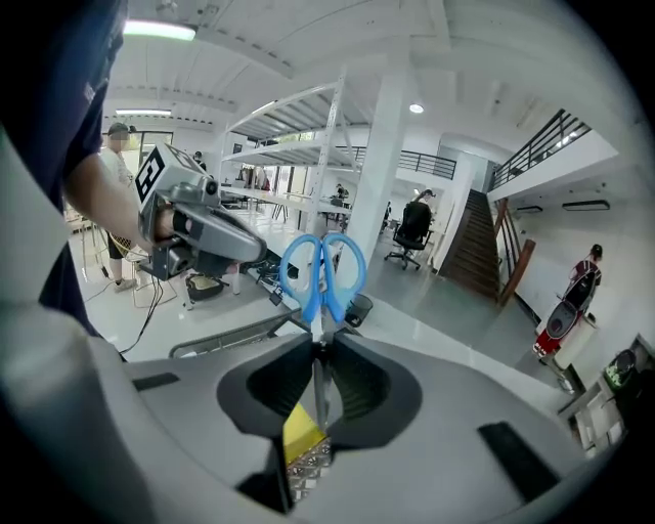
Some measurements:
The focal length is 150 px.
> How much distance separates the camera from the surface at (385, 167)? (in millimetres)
About 1038 millimetres from the camera.
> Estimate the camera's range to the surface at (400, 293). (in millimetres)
It's roughly 1667 millimetres from the lens.
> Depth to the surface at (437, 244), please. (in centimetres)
Looks like 287 centimetres.
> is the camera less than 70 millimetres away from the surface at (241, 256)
nope
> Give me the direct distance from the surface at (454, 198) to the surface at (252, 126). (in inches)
roughly 151 inches
